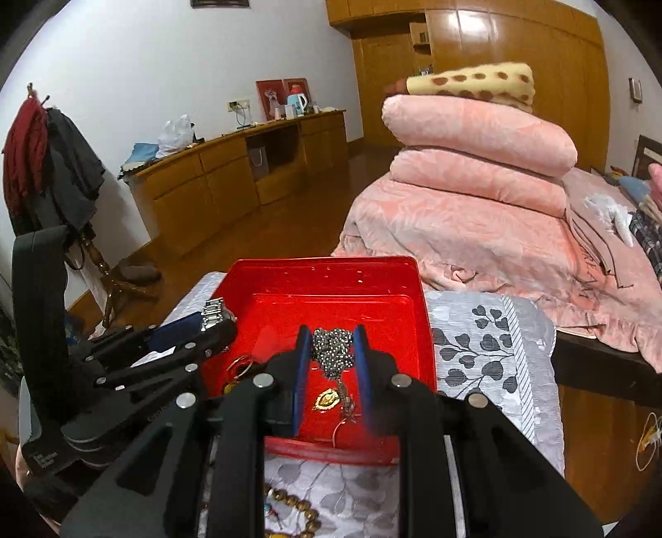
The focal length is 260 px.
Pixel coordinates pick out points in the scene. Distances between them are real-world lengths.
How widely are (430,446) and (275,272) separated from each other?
321mm

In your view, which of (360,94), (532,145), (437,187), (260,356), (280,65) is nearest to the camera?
(260,356)

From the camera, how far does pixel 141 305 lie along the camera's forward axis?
1.197 meters

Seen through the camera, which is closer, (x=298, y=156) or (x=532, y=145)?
(x=532, y=145)

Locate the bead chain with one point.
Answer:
[333,352]

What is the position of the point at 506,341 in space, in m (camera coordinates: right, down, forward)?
(0.215, 0.086, 0.252)

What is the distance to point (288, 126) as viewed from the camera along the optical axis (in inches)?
75.67

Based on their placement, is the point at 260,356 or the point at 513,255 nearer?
the point at 260,356

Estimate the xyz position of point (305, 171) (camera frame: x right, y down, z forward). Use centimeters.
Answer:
(-23.4, -88.9, 214.0)

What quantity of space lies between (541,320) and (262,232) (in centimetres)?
156.7

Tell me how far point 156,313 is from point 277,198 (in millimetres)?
1255

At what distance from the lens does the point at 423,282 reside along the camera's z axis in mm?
656

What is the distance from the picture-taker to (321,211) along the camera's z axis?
174.2 cm

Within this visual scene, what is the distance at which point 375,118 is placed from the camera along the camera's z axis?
3.286 m

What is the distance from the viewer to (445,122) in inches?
23.53

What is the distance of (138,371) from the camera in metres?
0.095

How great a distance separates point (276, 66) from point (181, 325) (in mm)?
2815

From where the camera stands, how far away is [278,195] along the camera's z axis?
1926mm
